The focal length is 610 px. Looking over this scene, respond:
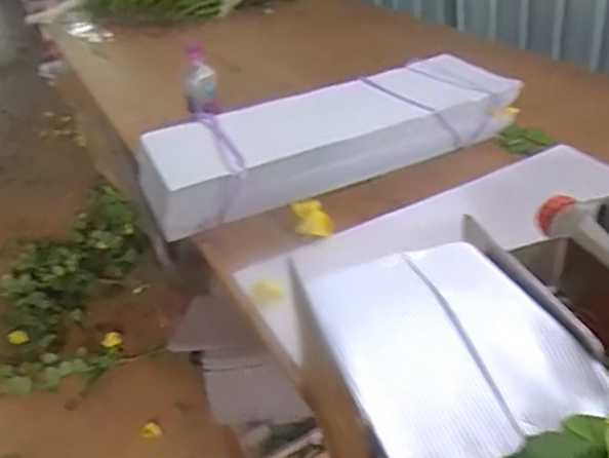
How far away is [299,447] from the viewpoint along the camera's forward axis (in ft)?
3.83

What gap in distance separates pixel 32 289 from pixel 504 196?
6.605 ft

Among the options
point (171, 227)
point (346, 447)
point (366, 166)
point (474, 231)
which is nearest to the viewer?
point (346, 447)

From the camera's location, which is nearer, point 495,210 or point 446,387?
point 446,387

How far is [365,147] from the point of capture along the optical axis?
0.93 m

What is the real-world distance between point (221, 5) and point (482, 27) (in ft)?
2.37

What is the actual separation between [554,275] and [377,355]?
0.33m

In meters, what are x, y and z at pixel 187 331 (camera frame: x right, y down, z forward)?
(-0.249, 0.216, 1.294)

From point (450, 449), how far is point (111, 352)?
178.4 centimetres

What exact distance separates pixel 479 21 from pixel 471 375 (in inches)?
57.61

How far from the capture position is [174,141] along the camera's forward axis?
974 millimetres

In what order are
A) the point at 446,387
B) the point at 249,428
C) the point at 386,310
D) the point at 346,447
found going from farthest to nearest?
the point at 249,428
the point at 346,447
the point at 386,310
the point at 446,387

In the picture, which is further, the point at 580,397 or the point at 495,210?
the point at 495,210

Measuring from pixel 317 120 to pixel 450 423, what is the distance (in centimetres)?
61.0

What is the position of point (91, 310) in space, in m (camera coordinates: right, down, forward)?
(-0.762, 0.292, 2.187)

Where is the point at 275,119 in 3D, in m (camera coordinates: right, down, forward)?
(-0.044, -0.165, 0.921)

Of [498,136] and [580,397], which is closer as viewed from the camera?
[580,397]

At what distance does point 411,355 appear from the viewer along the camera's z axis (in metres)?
0.43

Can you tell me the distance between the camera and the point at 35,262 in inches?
93.34

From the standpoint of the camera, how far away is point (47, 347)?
2158 millimetres

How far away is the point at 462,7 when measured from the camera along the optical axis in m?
1.69

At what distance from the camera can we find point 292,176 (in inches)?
35.59

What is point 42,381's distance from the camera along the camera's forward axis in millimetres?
2005
